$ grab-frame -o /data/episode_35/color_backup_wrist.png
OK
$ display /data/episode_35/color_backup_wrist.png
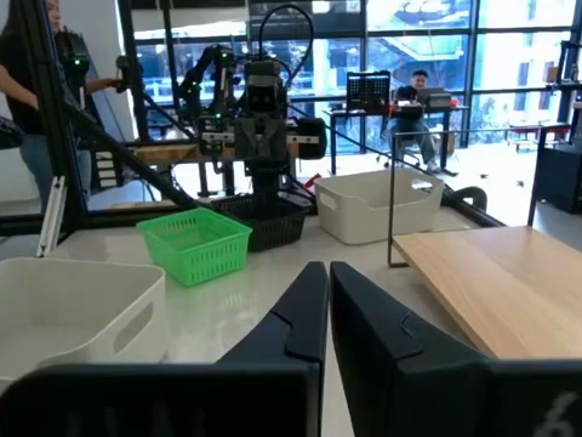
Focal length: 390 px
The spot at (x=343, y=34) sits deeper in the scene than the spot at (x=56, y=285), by 319 cm.
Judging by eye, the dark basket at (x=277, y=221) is 61 cm from the camera.
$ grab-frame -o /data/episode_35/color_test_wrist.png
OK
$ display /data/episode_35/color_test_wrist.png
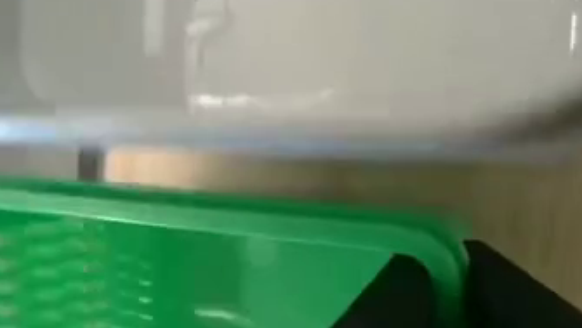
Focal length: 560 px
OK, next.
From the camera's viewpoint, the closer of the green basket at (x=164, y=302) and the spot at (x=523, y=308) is the spot at (x=523, y=308).
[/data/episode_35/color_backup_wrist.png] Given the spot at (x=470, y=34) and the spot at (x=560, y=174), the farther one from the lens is the spot at (x=470, y=34).
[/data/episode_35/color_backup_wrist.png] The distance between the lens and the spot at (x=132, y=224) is 75 cm.
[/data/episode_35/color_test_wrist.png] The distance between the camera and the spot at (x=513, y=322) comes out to 7 cm.
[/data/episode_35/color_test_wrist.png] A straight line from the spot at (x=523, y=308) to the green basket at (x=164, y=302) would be 16 cm long.
